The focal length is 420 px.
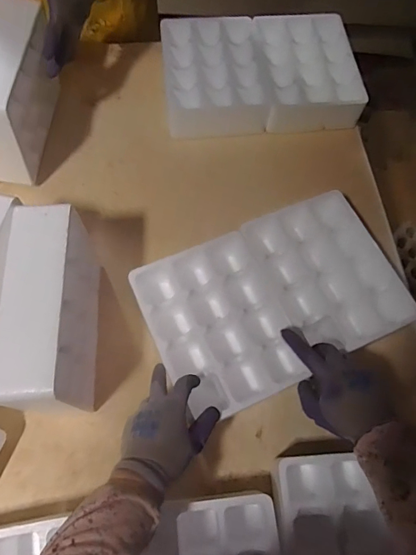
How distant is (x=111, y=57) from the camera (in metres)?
0.915

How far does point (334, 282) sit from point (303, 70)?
0.457 meters

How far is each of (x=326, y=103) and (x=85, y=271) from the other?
1.893ft

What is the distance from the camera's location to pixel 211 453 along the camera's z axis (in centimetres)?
59.4

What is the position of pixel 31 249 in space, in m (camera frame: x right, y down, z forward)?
(-0.213, -0.034, 0.508)

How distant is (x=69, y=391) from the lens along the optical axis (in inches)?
20.23

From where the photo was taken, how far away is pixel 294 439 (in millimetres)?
610

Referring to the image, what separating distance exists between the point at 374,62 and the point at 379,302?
2037 mm

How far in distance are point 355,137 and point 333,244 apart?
29.5 centimetres

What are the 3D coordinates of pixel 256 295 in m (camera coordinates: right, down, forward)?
(0.076, 0.028, 0.660)

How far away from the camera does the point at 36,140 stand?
75.9 centimetres

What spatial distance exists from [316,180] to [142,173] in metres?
0.332

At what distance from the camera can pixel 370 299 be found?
0.657m

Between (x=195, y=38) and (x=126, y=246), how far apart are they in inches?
18.36

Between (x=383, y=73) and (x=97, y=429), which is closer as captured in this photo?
(x=97, y=429)

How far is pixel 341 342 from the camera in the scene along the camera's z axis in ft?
1.961

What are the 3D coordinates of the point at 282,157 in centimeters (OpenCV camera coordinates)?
(14.6, -23.4, 82.4)

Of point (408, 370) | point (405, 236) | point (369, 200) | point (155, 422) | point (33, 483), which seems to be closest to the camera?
point (155, 422)

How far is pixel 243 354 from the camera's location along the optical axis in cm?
59.9

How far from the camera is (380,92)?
219.5 centimetres

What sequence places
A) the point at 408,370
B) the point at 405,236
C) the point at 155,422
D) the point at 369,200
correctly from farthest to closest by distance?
1. the point at 405,236
2. the point at 369,200
3. the point at 408,370
4. the point at 155,422

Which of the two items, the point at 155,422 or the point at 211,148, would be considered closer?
the point at 155,422

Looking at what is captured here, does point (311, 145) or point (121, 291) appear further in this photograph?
point (311, 145)
